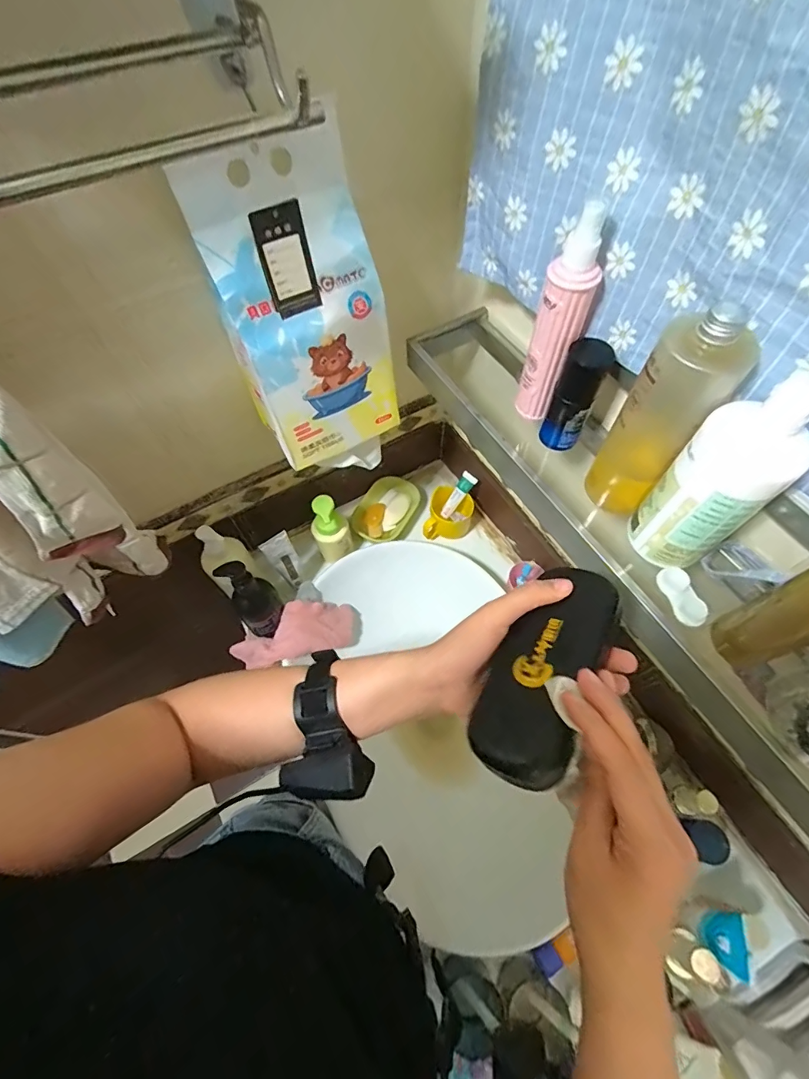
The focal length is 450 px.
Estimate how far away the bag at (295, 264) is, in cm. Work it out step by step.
Opposite edges: (239, 144), (358, 454)
Physical size: about 37.2 cm
Size in the image = sqrt((358 - 239)^2 + (454 - 144)^2) = 332 px
Distance = focal length * physical size / size in the image = 450 * 37.2 / 332 = 50.4 cm
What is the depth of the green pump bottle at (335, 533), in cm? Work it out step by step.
Opposite edges: (315, 497), (343, 557)
Physical size: about 11.7 cm
Size in the image = sqrt((343 - 315)^2 + (557 - 497)^2) = 66 px
Distance = focal length * physical size / size in the image = 450 * 11.7 / 66 = 79.8 cm
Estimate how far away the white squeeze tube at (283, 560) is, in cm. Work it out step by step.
Opposite edges: (269, 538), (300, 586)
Physical size: about 9.5 cm
Size in the image = sqrt((300 - 269)^2 + (586 - 538)^2) = 57 px
Distance = focal length * physical size / size in the image = 450 * 9.5 / 57 = 75.0 cm
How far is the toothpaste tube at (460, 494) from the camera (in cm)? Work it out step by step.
Opposite edges: (472, 474), (445, 519)
Physical size: about 9.8 cm
Size in the image = sqrt((472 - 445)^2 + (519 - 474)^2) = 52 px
Distance = focal length * physical size / size in the image = 450 * 9.8 / 52 = 84.8 cm
